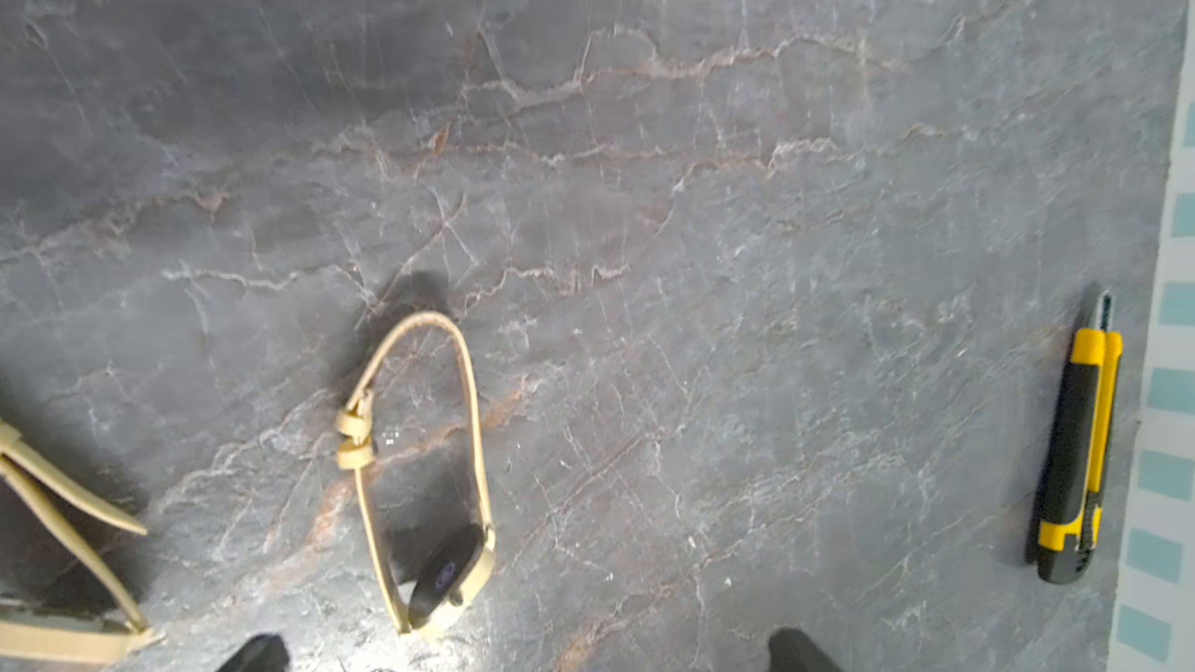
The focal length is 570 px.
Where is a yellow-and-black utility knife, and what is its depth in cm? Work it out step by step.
Pixel: (1079, 461)
Edge pixels: (1055, 583), (1108, 292)
Size in the image = √((1108 − 1055)² + (583 − 292)²) = 296 px
True size ≈ 16.7 cm
Depth = focal length × true size / size in the image = 570 × 16.7 / 296 = 32.2 cm
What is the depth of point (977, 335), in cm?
31.0
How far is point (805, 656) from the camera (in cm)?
8.5
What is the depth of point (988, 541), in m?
0.34
